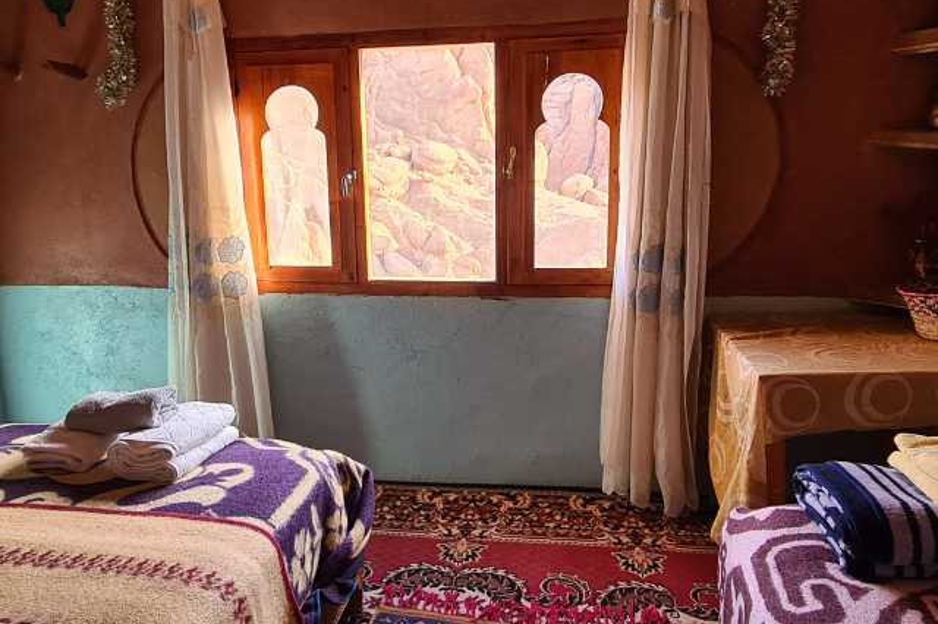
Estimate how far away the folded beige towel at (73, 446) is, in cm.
182.8
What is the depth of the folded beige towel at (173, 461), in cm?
180.9
